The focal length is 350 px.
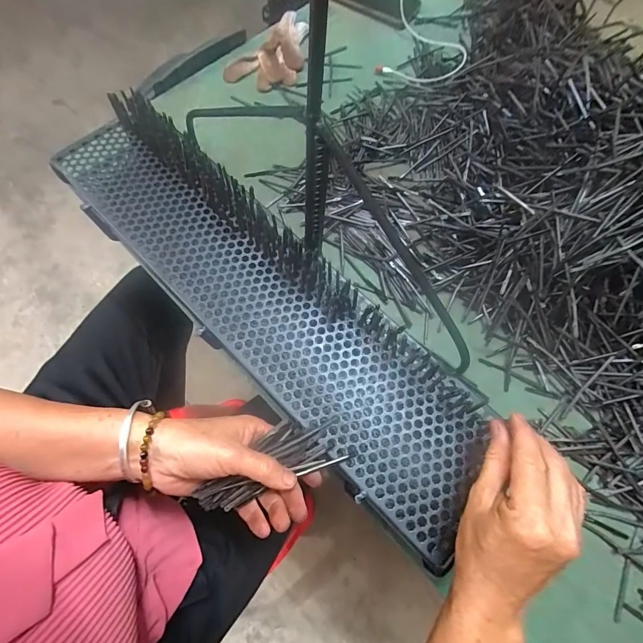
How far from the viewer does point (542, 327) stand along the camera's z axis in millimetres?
428

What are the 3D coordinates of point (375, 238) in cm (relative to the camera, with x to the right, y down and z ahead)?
(7.2, -11.2, 46.8)

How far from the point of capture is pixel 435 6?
25.42 inches

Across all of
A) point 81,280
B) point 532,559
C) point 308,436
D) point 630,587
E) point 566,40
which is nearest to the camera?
point 532,559

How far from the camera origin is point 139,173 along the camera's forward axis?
415mm

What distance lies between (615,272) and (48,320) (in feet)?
4.661

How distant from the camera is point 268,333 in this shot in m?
0.351

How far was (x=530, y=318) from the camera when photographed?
1.403 feet

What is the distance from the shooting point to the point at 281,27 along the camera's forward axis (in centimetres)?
61.7

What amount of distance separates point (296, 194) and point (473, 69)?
1.223 ft

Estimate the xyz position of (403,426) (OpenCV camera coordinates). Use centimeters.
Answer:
(7.7, 9.8, 32.4)

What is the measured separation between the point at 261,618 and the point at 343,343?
879 mm

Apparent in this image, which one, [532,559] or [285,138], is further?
[285,138]

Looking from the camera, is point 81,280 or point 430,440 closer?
point 430,440

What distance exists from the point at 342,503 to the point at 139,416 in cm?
73.9

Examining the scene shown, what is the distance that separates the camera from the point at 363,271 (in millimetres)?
473

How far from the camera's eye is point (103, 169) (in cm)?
42.5

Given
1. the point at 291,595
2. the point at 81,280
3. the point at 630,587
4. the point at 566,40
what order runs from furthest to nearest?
the point at 81,280 → the point at 291,595 → the point at 566,40 → the point at 630,587

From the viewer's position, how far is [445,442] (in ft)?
1.050

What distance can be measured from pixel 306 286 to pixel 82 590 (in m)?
0.288

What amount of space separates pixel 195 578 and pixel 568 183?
0.613 m

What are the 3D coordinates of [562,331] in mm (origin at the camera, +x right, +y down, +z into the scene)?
(294, 12, 423)
